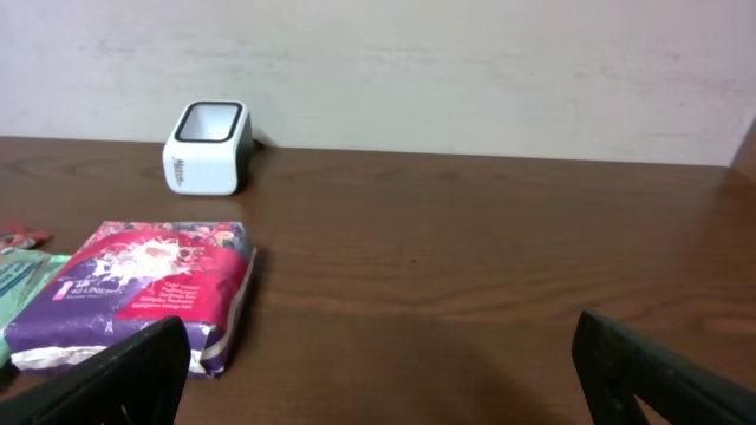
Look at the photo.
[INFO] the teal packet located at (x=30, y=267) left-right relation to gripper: left
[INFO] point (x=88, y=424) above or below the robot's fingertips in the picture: below
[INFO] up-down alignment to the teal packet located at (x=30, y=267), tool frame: down 9.8 cm
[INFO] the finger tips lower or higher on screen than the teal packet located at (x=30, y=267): lower
